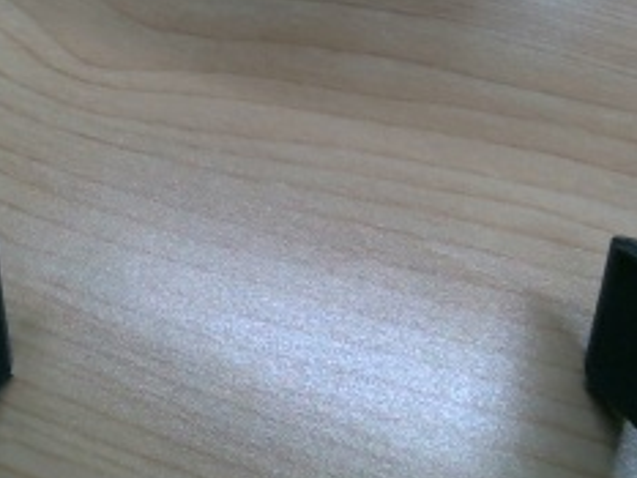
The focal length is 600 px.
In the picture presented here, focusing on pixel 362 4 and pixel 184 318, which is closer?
pixel 184 318

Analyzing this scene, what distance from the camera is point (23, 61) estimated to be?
4.62 inches

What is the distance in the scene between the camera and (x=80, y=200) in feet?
0.347

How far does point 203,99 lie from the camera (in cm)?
11.8

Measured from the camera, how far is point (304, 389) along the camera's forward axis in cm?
9.7

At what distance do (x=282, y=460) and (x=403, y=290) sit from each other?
0.035 metres

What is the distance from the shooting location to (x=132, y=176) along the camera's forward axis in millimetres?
109

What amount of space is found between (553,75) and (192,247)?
83 millimetres

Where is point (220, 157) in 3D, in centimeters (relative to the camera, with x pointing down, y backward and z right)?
(-1.6, -11.3, -1.9)

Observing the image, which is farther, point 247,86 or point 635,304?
point 247,86

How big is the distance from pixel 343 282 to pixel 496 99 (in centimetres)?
5.2

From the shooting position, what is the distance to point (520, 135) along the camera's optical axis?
122mm

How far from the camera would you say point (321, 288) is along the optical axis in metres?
0.104

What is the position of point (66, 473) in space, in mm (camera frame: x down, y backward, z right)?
(36, -87, -38)

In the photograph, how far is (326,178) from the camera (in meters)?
0.113

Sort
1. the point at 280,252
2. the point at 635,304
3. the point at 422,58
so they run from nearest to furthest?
the point at 635,304, the point at 280,252, the point at 422,58

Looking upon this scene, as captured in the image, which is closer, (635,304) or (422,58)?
(635,304)

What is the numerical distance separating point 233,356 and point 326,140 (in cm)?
4.6

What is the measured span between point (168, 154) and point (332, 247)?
3.6 centimetres

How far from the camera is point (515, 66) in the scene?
0.130m

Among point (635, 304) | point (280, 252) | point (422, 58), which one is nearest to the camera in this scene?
point (635, 304)

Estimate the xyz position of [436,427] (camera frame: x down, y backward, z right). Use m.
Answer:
(0.030, -0.097, 0.018)
